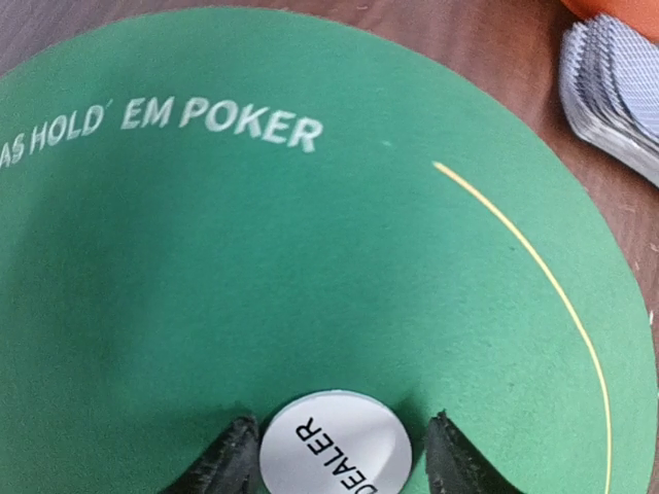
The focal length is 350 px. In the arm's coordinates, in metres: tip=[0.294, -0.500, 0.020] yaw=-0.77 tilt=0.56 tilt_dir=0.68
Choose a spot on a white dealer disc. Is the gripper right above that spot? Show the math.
White dealer disc: pixel (335, 442)
Going straight down, the gripper lands at: (342, 434)
Gap right in the picture: about -0.002 m
Gap up in the picture: about -0.002 m
Picture right, in the arm's axes = (cos(yaw), sin(yaw)) = (cos(-0.77), sin(-0.77)) = (0.718, -0.696)
Picture up, in the arm's axes = (-sin(yaw), cos(yaw)) = (0.696, 0.718)
Move = gap right * picture right + gap up * picture up = -0.002 * (0.718, -0.696) + (-0.002) * (0.696, 0.718) = (-0.003, 0.000) m
Target = tip + move = (0.294, -0.500) + (-0.003, 0.000) = (0.291, -0.500) m
Length of the move = sqrt((-0.003)^2 + 0.000^2) = 0.003 m
Lined up (within 0.02 m)? 0.003 < 0.02, so yes
